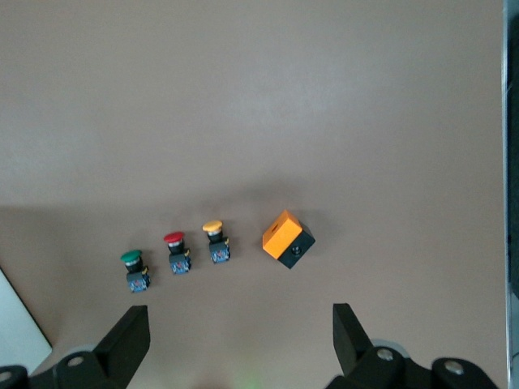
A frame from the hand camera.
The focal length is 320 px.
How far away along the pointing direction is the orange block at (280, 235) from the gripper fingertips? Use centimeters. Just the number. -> 38.1
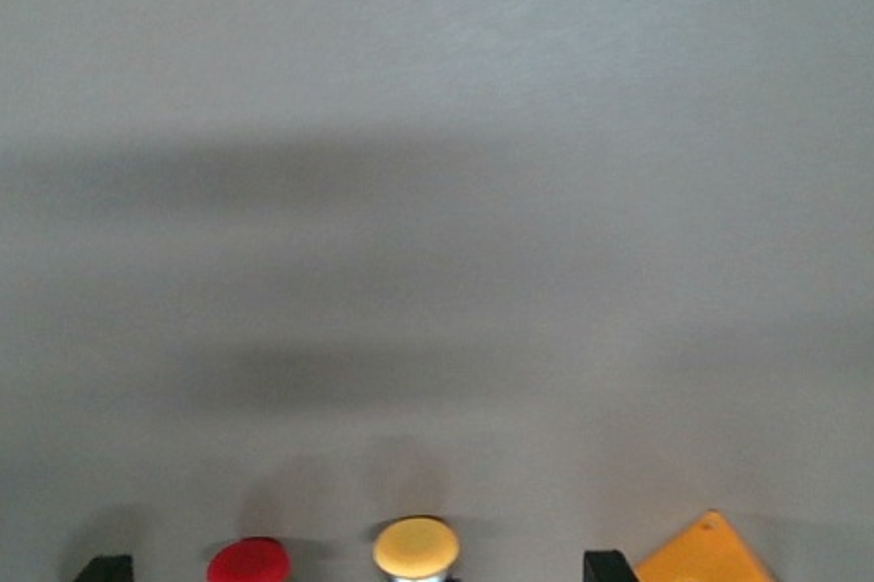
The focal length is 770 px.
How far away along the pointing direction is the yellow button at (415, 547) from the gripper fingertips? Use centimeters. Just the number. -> 17.7
